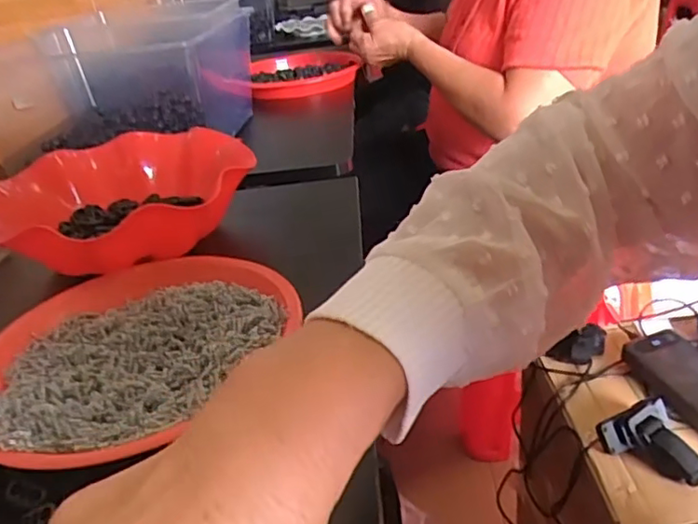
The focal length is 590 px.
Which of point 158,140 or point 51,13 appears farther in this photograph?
point 51,13

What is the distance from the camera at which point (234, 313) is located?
37.6 centimetres

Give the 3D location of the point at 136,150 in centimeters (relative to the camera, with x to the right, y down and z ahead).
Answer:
(-22.0, -11.5, 62.2)

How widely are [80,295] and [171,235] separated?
7.7 centimetres

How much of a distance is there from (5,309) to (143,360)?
22.6 cm

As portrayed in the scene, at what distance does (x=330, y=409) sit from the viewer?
0.649 ft

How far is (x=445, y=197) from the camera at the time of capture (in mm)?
272

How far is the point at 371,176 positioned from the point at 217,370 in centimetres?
79.7

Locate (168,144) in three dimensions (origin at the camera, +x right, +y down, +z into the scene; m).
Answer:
(-0.186, -0.120, 0.617)

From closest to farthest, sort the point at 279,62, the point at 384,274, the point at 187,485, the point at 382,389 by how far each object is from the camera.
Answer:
the point at 187,485 → the point at 382,389 → the point at 384,274 → the point at 279,62

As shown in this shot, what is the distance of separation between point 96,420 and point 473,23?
0.83 m

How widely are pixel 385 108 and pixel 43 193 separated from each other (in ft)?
3.93

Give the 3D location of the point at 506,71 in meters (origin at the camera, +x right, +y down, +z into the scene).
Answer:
(0.219, -0.265, 0.820)

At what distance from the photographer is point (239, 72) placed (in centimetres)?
105.4

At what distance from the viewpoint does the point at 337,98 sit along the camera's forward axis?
1012 millimetres

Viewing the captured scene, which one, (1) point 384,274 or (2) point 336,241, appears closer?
(1) point 384,274

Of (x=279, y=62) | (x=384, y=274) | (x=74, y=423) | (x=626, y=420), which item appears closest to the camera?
(x=384, y=274)

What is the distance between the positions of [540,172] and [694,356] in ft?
1.70

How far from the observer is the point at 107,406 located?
326 mm

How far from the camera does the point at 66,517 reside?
191 millimetres

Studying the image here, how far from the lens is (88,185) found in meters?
0.64

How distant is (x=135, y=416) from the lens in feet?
1.03

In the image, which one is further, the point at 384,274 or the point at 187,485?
the point at 384,274
